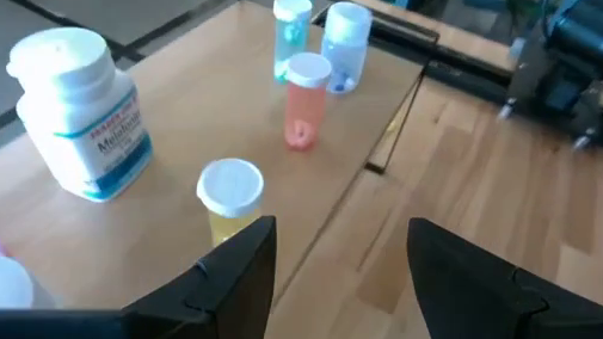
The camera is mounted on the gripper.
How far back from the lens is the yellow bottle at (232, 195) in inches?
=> It's 6.3 inches away.
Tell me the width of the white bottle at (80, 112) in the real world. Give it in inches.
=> Probably around 2.2 inches.
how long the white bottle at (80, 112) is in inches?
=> It comes to about 3.4 inches.
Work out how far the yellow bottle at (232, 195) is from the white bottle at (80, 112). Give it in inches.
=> approx 3.3 inches
